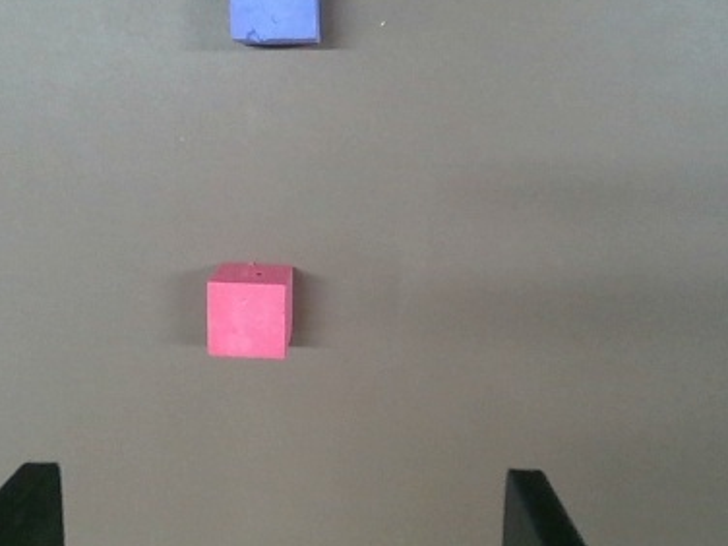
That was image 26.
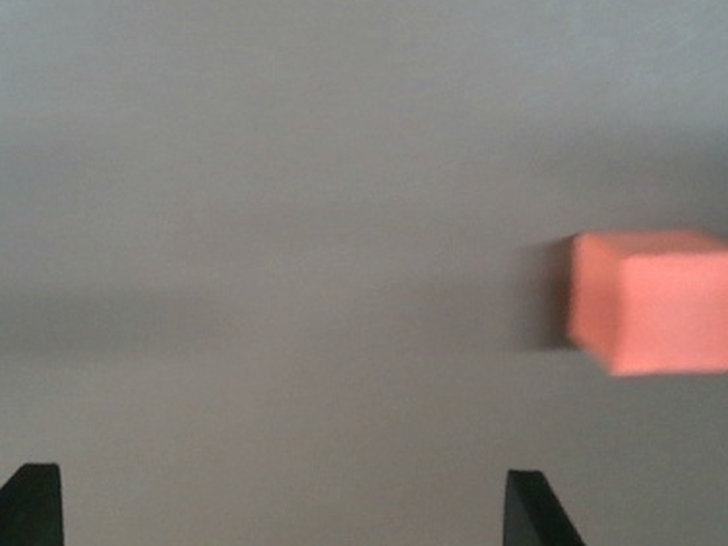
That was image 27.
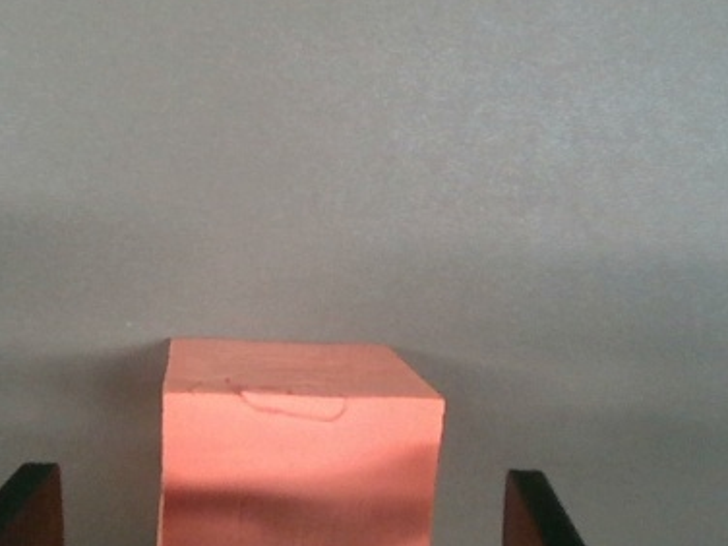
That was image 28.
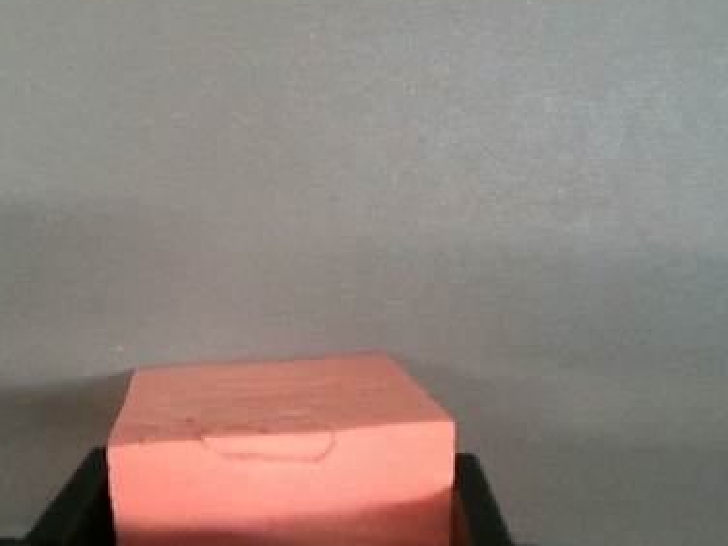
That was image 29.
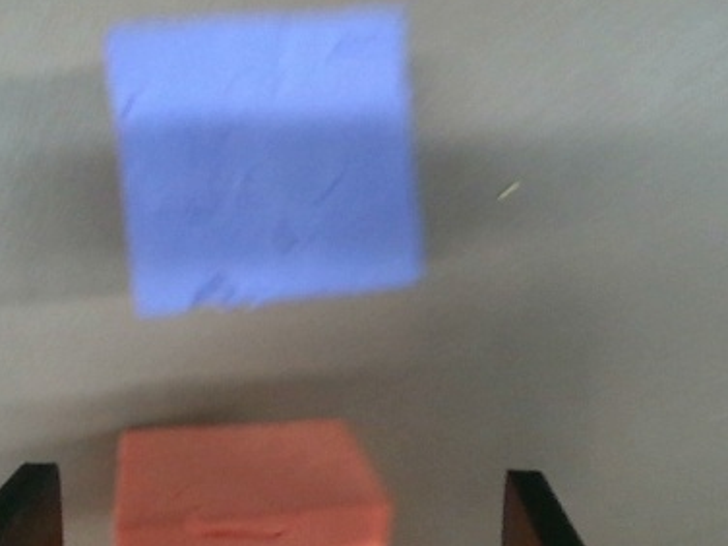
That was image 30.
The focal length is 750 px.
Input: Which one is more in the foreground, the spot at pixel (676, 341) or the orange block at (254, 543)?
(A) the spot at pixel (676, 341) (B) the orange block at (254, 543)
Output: (B)
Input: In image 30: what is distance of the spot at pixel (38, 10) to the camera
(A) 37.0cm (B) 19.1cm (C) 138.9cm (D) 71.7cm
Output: (B)
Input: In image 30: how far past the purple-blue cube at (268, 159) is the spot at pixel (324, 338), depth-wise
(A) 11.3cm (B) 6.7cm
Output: (B)
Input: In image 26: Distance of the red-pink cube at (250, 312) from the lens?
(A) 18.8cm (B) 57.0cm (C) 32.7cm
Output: (B)
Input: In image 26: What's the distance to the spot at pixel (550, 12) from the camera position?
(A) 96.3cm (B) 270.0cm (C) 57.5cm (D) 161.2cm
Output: (C)
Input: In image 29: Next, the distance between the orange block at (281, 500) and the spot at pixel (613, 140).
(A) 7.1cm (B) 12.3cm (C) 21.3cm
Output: (B)
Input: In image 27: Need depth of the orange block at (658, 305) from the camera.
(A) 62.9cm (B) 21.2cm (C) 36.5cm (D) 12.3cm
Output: (C)
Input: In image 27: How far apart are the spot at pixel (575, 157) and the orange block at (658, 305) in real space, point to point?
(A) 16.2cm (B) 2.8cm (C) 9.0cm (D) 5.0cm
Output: (C)
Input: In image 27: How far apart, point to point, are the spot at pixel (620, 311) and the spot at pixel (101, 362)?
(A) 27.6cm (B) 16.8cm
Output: (A)
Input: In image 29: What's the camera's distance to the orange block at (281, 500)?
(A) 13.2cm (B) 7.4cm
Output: (A)
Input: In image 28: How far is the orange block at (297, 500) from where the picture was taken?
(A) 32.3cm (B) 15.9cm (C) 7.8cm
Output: (B)
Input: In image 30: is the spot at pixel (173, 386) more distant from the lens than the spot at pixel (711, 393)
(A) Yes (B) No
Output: (B)
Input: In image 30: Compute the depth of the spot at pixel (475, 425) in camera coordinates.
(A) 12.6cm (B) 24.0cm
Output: (B)
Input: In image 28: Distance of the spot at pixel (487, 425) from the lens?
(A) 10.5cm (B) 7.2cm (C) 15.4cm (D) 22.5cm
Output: (D)
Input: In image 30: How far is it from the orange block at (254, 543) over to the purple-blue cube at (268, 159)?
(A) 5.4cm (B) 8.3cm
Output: (B)
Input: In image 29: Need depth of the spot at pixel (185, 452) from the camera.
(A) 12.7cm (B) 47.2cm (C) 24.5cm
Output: (A)
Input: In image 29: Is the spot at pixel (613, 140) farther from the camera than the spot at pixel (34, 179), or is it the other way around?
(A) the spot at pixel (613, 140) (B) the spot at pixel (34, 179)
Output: (A)
